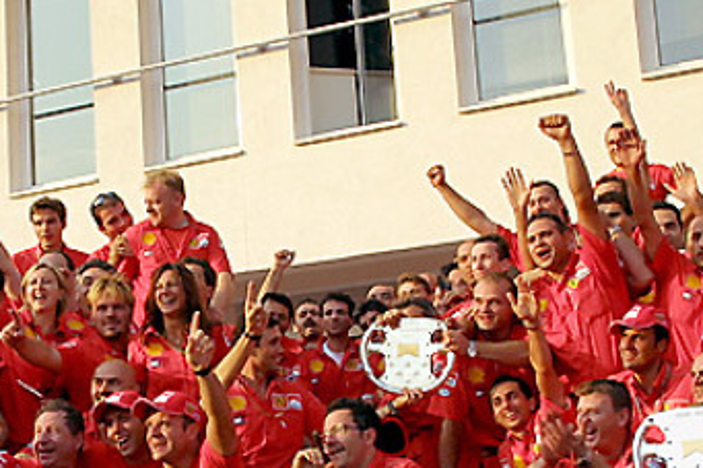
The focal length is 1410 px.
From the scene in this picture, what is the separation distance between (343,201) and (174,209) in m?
3.72

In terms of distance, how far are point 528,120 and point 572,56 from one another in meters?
0.64

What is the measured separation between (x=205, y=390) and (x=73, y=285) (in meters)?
2.53

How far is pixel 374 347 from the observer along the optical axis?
23.5 feet

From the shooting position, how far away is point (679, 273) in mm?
7639

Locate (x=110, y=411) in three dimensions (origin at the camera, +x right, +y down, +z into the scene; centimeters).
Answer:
(-113, 83, 654)

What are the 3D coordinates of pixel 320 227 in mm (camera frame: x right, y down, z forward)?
(-279, -54, 12588)

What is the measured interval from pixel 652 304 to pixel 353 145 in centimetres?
536

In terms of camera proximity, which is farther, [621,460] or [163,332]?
[163,332]

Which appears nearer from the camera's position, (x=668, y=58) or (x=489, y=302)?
(x=489, y=302)

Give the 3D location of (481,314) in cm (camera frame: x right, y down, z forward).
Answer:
(67, 42, 750)

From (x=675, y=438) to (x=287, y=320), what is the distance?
2.78 m

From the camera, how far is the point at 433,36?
41.3 feet

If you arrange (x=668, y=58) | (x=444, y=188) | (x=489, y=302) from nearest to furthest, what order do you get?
1. (x=489, y=302)
2. (x=444, y=188)
3. (x=668, y=58)

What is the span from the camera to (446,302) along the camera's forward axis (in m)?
8.33

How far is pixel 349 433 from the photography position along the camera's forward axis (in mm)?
5934

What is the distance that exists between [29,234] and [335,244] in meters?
3.32

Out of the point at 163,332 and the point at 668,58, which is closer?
the point at 163,332

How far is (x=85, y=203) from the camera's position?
1367cm

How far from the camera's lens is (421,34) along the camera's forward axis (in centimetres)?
1263

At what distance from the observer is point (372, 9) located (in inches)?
521

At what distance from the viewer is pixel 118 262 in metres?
9.29

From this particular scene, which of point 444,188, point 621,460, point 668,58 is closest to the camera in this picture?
point 621,460
